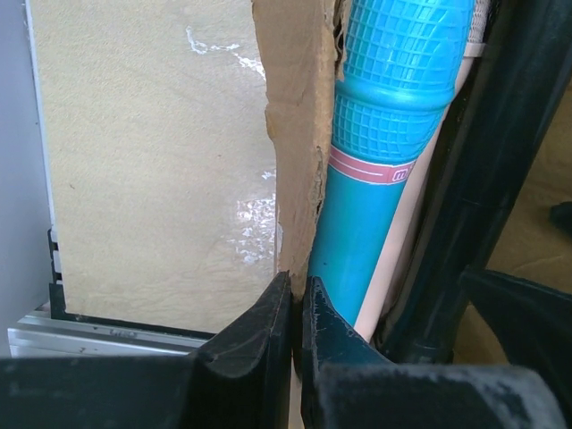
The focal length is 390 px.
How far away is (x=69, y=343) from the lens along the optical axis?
13.88 inches

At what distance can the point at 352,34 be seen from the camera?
11.3cm

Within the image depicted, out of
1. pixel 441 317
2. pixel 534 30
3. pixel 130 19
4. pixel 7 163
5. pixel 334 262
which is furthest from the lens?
pixel 7 163

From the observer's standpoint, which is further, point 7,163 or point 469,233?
point 7,163

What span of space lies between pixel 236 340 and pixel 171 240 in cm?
24.5

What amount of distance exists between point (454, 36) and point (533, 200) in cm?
12.9

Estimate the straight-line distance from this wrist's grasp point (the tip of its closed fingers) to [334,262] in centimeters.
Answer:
2.5

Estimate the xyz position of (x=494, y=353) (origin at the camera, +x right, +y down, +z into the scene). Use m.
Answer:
(0.121, 0.081, 0.212)

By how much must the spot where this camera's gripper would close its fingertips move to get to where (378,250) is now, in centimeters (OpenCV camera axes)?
(3.5, -0.9, 1.9)

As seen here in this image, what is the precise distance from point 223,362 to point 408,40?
9.6 cm

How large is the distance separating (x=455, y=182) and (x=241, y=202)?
0.168 m

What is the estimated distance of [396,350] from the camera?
22.4 cm

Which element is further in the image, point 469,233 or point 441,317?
point 441,317

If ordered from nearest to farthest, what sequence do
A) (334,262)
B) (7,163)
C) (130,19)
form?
(334,262) < (130,19) < (7,163)

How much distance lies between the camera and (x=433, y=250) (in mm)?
187

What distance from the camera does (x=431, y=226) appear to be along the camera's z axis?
7.27 inches

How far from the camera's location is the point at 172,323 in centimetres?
34.3

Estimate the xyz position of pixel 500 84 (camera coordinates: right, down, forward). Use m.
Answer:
(0.083, -0.050, 0.141)

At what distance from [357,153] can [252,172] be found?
16.2 centimetres

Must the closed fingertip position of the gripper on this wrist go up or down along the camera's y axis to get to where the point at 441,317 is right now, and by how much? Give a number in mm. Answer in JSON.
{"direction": "down", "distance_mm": 31}

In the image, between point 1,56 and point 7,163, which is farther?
point 7,163

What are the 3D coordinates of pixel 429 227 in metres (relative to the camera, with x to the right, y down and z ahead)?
(0.072, 0.006, 0.187)

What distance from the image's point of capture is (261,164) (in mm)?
283

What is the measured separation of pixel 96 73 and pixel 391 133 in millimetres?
232

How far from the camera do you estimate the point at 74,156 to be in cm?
29.8

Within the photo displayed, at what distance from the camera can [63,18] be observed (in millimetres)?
264

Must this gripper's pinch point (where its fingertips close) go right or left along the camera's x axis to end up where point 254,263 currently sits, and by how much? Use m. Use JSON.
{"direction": "left", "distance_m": 0.031}
